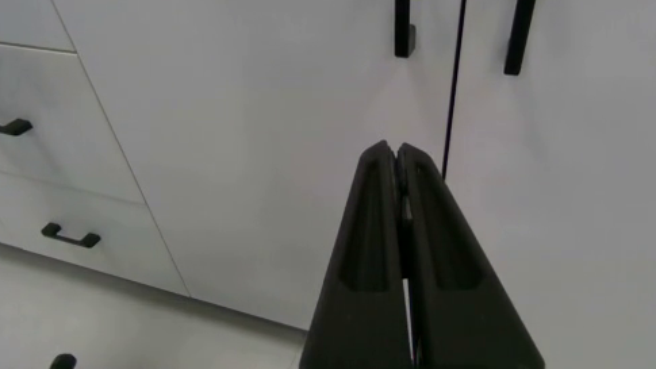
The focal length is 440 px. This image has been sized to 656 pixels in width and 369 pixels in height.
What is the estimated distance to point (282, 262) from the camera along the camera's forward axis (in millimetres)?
587

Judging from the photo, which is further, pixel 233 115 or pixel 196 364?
pixel 196 364

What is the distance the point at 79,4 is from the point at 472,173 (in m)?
0.40

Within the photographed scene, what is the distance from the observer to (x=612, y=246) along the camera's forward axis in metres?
0.37

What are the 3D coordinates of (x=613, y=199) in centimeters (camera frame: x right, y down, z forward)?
(23.2, 1.2, 34.1)

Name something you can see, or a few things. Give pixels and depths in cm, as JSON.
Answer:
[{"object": "white cabinet doors", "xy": [583, 196], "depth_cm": 35.0}]

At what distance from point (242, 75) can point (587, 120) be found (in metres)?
0.29

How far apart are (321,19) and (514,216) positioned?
24.0cm

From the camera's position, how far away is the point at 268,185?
49.8cm

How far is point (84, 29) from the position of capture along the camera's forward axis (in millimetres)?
454

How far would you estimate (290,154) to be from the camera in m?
0.46

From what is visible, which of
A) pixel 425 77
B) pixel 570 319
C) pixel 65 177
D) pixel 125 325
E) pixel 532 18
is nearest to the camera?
pixel 532 18

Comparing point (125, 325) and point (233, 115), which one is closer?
point (233, 115)

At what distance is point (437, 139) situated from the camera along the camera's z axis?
1.218 feet

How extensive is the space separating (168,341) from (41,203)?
0.31 metres

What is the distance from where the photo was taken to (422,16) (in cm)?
31.1

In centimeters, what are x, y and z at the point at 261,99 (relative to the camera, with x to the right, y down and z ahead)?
(-6.1, -8.0, 42.2)

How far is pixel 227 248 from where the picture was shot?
24.13 inches
